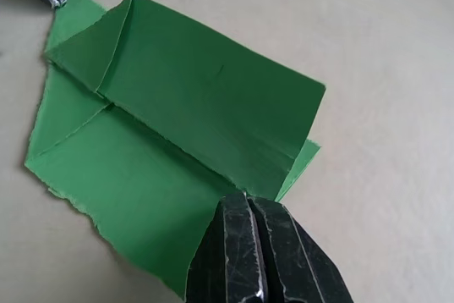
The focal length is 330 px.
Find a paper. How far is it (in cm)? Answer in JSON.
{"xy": [162, 119], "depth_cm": 12.1}
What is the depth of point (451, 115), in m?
0.146
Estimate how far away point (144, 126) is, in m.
0.124
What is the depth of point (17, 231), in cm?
10.5
